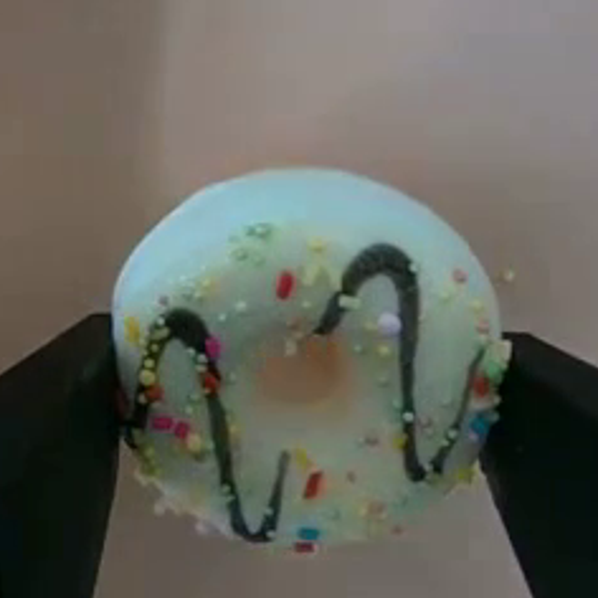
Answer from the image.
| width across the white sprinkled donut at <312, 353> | 4.0 centimeters. |
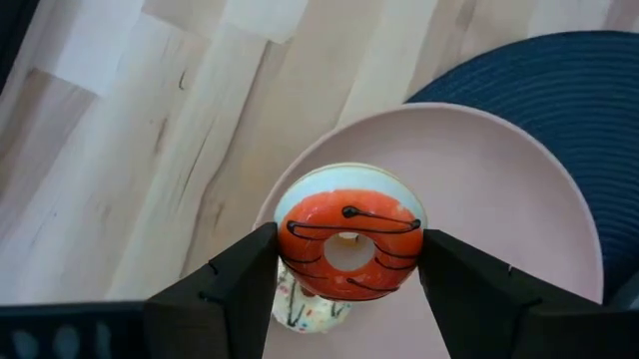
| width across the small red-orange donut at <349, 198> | 4.0 centimeters. |
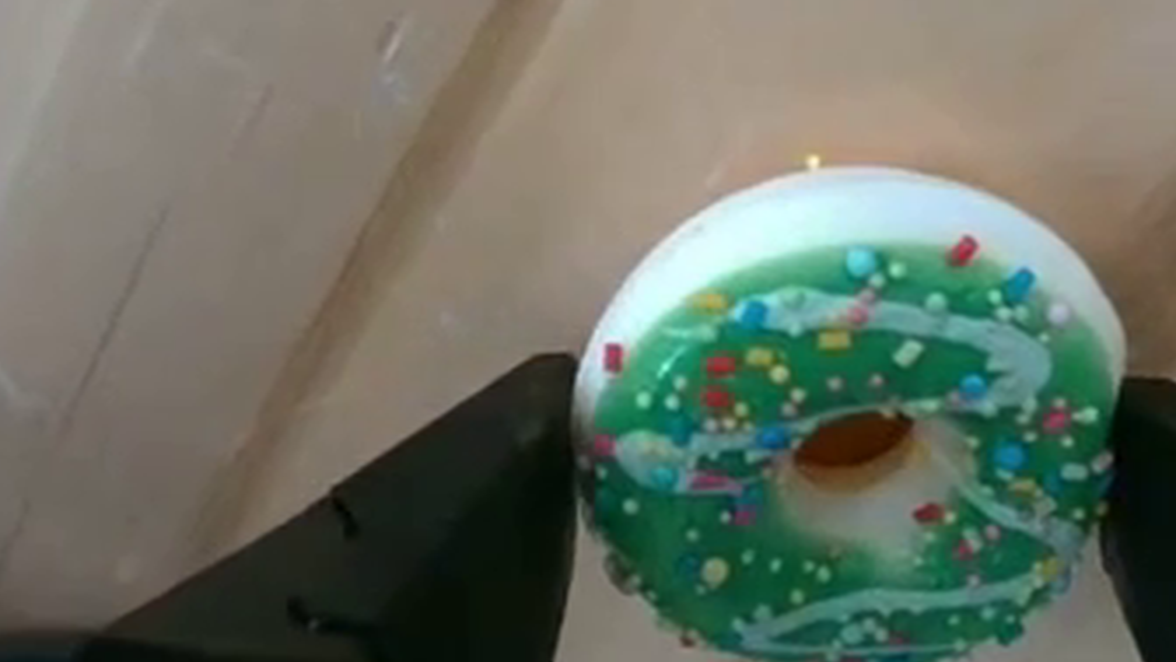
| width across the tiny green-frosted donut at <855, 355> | 4.6 centimeters. |
